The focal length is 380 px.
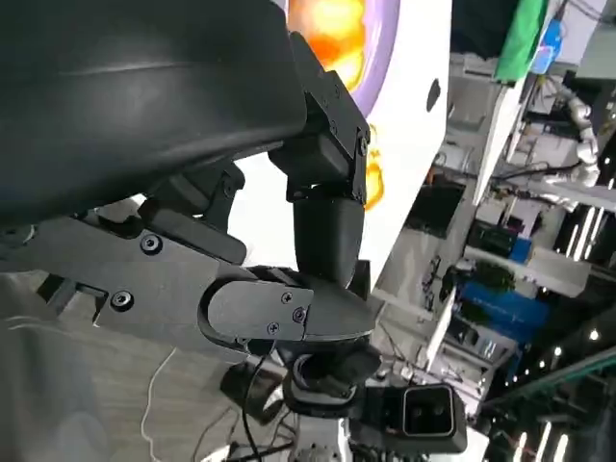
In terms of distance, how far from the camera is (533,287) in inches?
172.28

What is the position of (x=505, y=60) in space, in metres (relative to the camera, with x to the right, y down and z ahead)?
(0.482, -0.433, 0.938)

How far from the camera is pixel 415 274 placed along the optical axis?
3.67 metres

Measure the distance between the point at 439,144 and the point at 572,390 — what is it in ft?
13.52

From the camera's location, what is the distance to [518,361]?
434.8 cm

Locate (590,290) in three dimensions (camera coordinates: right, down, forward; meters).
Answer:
(3.047, 0.637, 4.117)

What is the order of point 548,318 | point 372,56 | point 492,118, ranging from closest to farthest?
point 372,56 → point 492,118 → point 548,318

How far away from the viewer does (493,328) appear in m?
4.48

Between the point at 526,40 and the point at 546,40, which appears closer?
the point at 526,40

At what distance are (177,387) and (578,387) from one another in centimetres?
399.2

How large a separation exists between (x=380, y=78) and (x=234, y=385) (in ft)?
4.87

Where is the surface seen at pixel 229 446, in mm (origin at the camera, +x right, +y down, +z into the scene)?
(-399, 1026, 1797)

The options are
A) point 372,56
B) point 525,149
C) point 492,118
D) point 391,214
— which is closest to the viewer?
point 372,56

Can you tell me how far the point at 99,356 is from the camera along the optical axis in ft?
3.45

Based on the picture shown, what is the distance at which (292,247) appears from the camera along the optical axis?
0.40m

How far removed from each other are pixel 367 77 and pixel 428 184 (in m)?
2.29

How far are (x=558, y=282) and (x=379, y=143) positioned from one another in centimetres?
463.1

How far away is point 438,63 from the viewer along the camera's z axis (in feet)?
2.08

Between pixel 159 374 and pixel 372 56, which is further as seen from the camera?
pixel 159 374

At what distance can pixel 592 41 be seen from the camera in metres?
1.31

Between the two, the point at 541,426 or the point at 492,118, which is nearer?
the point at 492,118

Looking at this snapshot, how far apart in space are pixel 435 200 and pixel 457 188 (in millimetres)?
160

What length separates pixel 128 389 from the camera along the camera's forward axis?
46.52 inches
